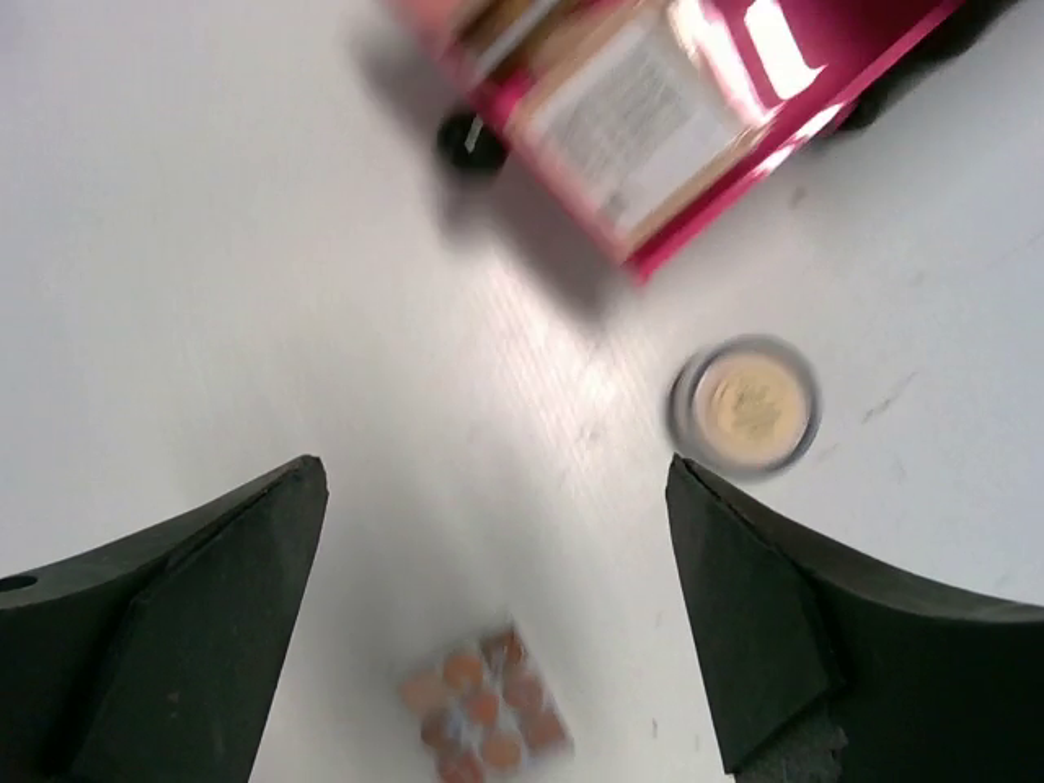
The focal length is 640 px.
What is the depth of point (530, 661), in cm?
30.0
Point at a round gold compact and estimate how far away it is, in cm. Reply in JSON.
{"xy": [744, 398], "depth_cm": 28.4}
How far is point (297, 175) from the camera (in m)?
0.301
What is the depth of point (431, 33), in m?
0.236
